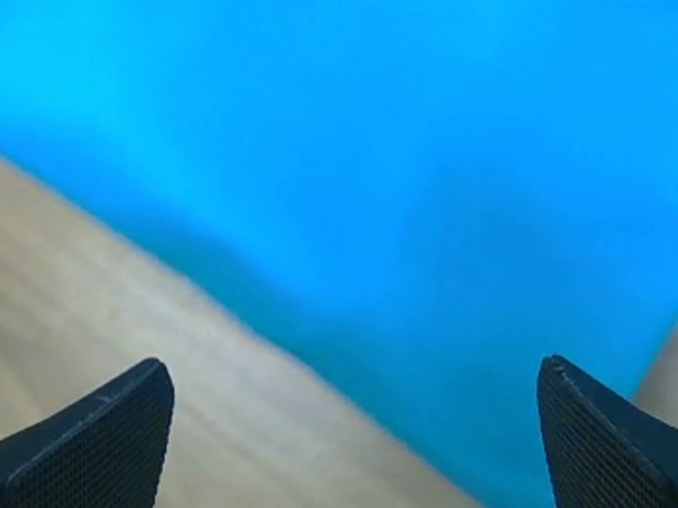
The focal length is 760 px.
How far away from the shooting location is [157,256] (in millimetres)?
258

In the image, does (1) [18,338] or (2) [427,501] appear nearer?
(2) [427,501]

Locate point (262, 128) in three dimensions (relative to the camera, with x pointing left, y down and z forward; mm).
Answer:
(23, -39, 238)

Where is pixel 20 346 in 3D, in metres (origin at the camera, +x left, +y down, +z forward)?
(0.127, 0.037, 0.310)

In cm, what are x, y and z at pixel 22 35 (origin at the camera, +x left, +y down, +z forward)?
(11.0, -7.6, 27.1)

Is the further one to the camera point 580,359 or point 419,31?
point 419,31

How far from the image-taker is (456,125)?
0.221 m

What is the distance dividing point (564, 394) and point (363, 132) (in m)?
0.123

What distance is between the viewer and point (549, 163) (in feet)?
0.685

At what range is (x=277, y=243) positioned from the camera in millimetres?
227

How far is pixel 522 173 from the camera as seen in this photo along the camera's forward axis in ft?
0.693

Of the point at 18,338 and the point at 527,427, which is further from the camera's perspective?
the point at 18,338

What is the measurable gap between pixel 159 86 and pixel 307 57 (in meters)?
0.049

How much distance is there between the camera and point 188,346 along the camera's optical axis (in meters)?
0.284

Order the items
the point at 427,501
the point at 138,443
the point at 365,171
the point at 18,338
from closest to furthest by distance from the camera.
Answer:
the point at 138,443
the point at 365,171
the point at 427,501
the point at 18,338

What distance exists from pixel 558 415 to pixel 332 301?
0.096 metres

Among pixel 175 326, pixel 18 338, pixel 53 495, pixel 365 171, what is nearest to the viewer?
pixel 53 495

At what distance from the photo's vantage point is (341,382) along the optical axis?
0.744 feet

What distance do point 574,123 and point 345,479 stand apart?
0.457 feet

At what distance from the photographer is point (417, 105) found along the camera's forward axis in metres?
0.228

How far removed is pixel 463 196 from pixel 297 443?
10.9 cm

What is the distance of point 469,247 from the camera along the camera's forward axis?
212 millimetres

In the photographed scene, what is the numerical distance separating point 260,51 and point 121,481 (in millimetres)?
159
